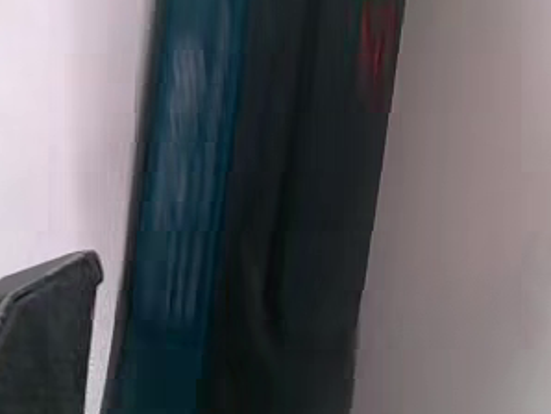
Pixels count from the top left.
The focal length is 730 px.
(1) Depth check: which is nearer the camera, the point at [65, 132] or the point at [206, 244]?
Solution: the point at [206, 244]
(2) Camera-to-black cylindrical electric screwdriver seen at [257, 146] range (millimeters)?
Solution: ~94 millimetres
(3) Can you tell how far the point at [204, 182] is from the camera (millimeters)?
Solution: ~95 millimetres
